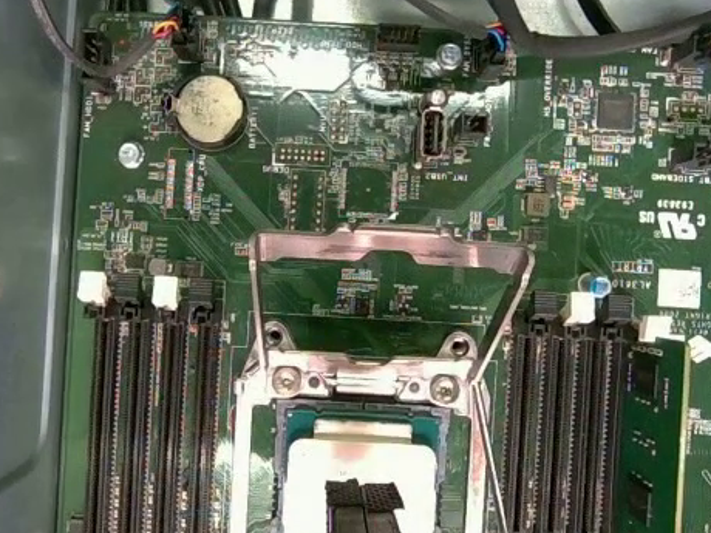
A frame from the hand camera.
- Between point (x=223, y=232) and point (x=221, y=144), what's the distance (millimetres)?
- 26 millimetres.
- How far from the camera would you say point (x=483, y=510) is (millimetres)?
- 185 millimetres.
- Depth to point (x=224, y=471), please. Answer in millimetres.
- 181 millimetres.
- Measure how far point (x=119, y=198) and point (x=483, y=510) are from each other. Answer in millimetres.
- 145 millimetres.
